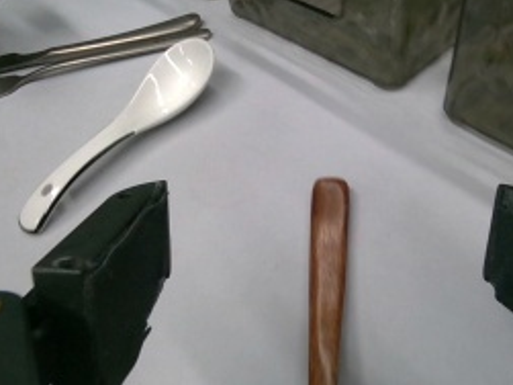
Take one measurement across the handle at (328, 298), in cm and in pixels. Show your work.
Real size: about 1.2 cm
Edges: (309, 298), (341, 299)
Size in the image = sqrt((341 - 309)^2 + (299 - 298)^2) = 32 px
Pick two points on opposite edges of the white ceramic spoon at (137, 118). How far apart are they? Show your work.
Real size: about 13.1 cm
Edges: (26, 230), (209, 46)
Size in the image = sqrt((209 - 26)^2 + (230 - 46)^2) = 260 px
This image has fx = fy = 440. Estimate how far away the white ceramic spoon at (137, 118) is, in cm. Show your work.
Distance = focal length * real size / size in the image = 440 * 13.1 / 260 = 22.2 cm
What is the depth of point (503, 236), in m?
0.089
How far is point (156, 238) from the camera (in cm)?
8.6
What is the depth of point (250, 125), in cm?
23.2
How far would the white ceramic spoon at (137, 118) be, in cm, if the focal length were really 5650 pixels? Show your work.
Distance = focal length * real size / size in the image = 5650 * 13.1 / 260 = 284.7 cm
